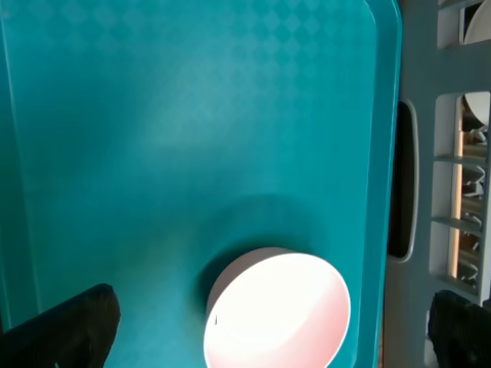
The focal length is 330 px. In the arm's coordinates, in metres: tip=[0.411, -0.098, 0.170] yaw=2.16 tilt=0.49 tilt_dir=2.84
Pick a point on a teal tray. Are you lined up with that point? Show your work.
Teal tray: pixel (184, 118)
Where the gripper would land: (187, 195)
Offset right in the image ≈ -0.001 m
Offset up in the image ≈ 0.058 m
Image right, in the arm's axes = (cos(yaw), sin(yaw)) = (cos(2.16), sin(2.16)) = (-0.556, 0.831)
Image up, in the arm's axes = (-sin(yaw), cos(yaw)) = (-0.831, -0.556)
Move = offset right × image right + offset up × image up = -0.001 × (-0.556, 0.831) + 0.058 × (-0.831, -0.556) = (-0.048, -0.033) m
Target = tip + move = (0.411, -0.098) + (-0.048, -0.033) = (0.363, -0.131) m
Length of the move = √((-0.048)² + (-0.033)²) = 0.058 m
Lined up (within 0.02 m)? 0.058 ≥ 0.02, so no
